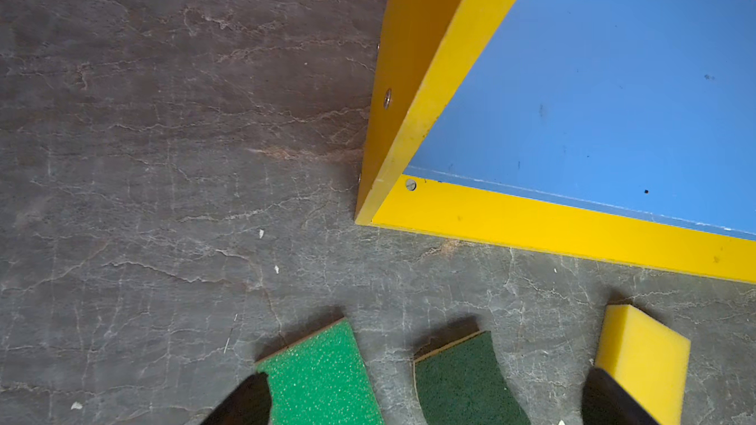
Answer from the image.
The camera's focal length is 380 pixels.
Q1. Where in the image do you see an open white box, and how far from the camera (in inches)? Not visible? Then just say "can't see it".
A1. can't see it

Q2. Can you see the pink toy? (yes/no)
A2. No

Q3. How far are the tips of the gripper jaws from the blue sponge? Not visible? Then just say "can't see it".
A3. can't see it

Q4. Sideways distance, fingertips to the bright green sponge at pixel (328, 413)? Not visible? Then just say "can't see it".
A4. Left 2.6 inches

